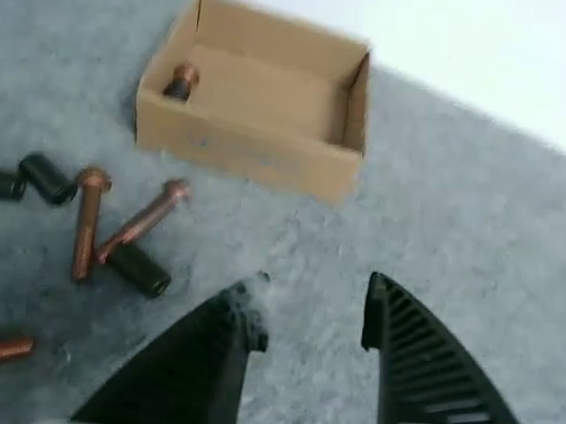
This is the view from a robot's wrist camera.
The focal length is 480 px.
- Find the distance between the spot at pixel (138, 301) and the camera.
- Approximately 27.7cm
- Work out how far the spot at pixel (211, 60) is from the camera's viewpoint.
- Approximately 42.4cm
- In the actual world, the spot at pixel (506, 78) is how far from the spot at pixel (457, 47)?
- Approximately 5.7cm
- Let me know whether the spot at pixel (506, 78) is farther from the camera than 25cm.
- Yes
